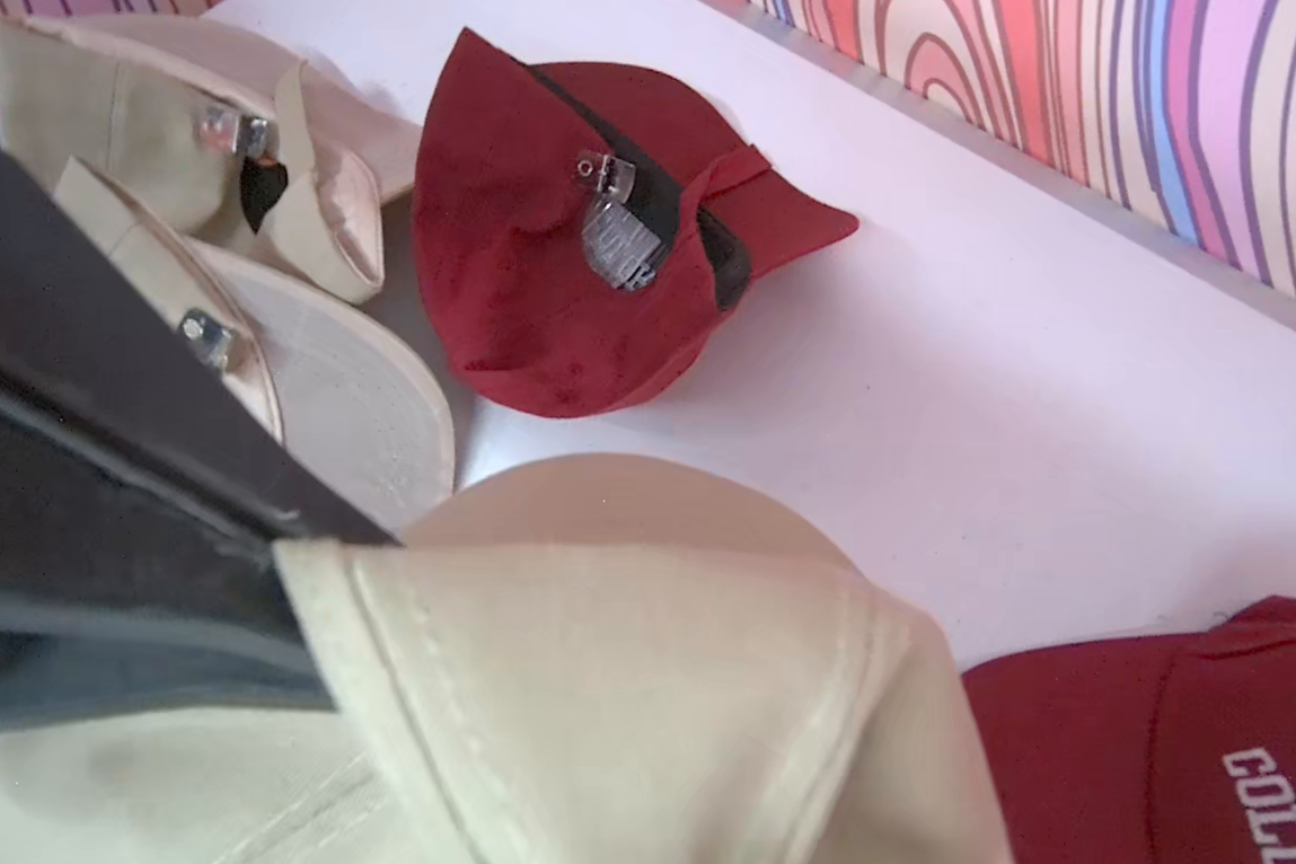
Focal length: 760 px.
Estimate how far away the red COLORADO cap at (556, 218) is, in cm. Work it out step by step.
Actual size ≈ 17.8 cm
Endpoints: (427, 114), (706, 338)
Apparent size = √((706 - 427)² + (338 - 114)²) = 358 px
Distance = focal length · actual size / apparent size = 760 · 17.8 / 358 = 37.8 cm
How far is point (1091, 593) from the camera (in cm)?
34.2
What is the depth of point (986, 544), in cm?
35.4
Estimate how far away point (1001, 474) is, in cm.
36.9
